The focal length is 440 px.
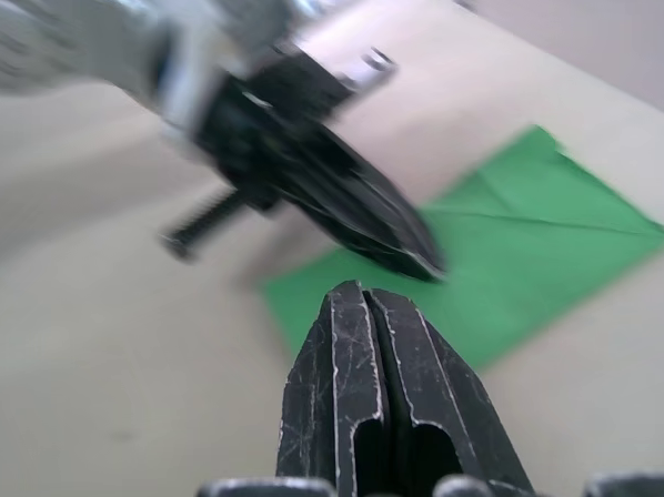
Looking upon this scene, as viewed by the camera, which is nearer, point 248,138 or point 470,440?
point 470,440

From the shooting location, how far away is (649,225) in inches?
7.18

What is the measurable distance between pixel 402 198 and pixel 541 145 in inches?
3.70

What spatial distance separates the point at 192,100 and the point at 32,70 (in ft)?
0.299

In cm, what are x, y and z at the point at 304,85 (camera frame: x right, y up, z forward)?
(-1.0, 6.3, 16.8)

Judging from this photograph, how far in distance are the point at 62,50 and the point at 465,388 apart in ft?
0.669

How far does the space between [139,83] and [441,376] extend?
0.181 meters

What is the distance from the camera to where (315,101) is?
16.4 centimetres

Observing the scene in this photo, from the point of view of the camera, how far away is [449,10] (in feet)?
1.073

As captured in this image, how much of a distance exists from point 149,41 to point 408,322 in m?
0.162

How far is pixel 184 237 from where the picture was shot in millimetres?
172

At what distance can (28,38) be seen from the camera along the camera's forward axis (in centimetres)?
17.4

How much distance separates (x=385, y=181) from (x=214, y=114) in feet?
0.230

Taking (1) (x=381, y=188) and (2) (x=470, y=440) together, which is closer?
(2) (x=470, y=440)

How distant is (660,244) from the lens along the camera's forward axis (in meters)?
0.177

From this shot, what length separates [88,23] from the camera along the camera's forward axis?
0.172 meters

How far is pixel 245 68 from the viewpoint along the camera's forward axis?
154mm

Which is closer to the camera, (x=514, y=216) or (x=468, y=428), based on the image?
(x=468, y=428)

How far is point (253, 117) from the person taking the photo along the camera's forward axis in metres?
0.157

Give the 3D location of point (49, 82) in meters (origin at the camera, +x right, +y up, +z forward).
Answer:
(-0.131, 0.077, 0.200)

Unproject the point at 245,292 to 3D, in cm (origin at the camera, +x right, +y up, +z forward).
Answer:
(-3.9, -2.0, 19.8)
